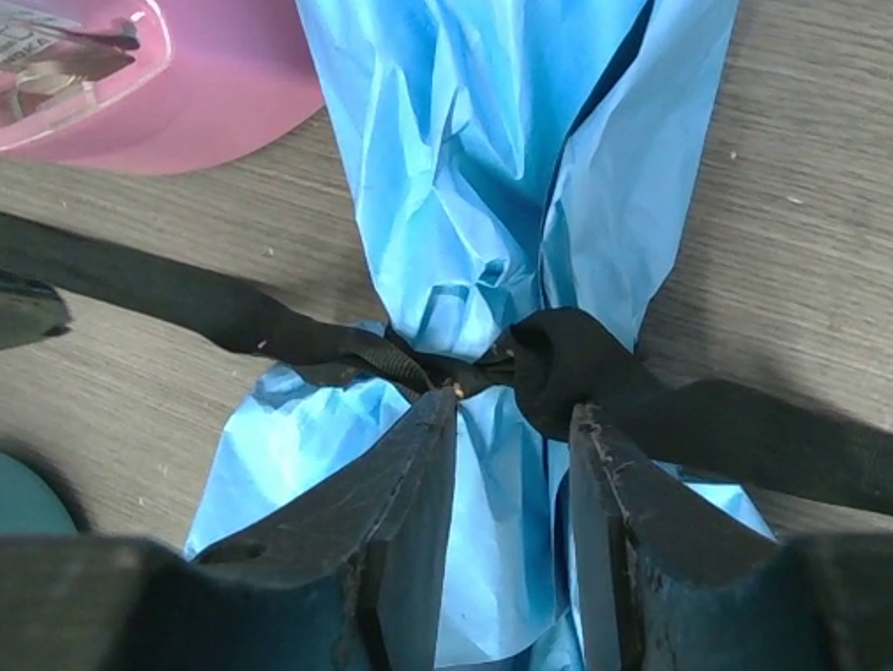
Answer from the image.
Question: Would you be wrong to say the pink metronome at pixel (66, 29) is in neither the centre nor the left of the picture?
(A) no (B) yes
Answer: (B)

Question: In a left-right mirrored copy of this photo, which side shows the pink metronome at pixel (66, 29), right or left?
(A) right (B) left
Answer: (A)

